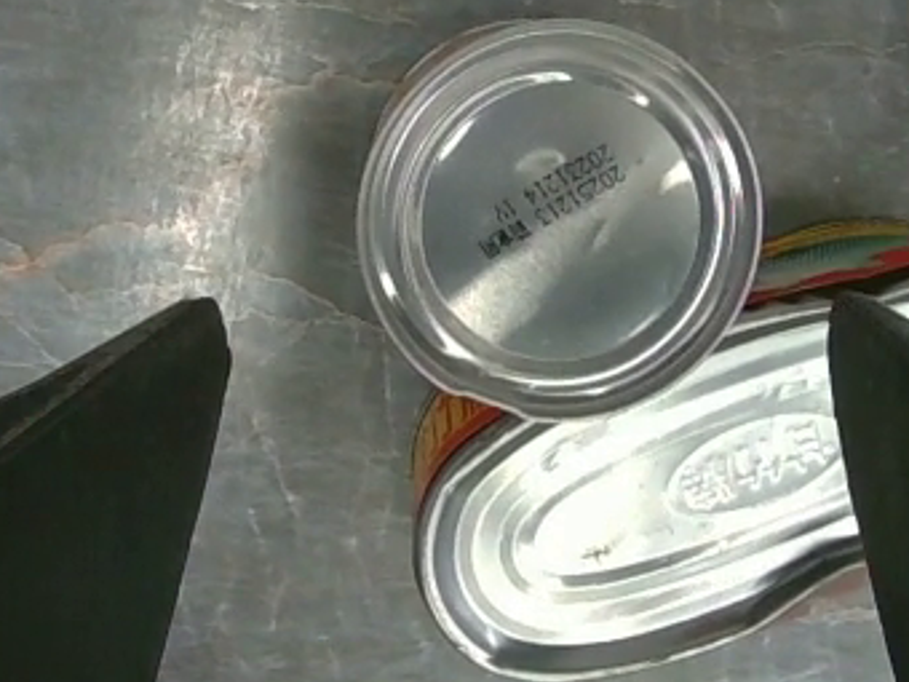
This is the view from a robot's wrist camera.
Operator: Which way is the oval tin at (736,488) from the fingertips, left or right, and how far?
Robot: Roughly 42 mm to the right for the oval tin at (736,488).
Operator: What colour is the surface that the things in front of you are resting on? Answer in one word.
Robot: Grey
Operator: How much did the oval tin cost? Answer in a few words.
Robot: Can't tell from the photo
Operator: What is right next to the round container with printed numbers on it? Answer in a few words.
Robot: A shiny oval tin
Operator: In gripper-forward terms, how far away is the oval tin at (736,488) from the tips?
Robot: It's 7 mm.
Operator: Figure out the distance from the fingertips to the round can at (562,220).
Robot: Looks like 23 mm.
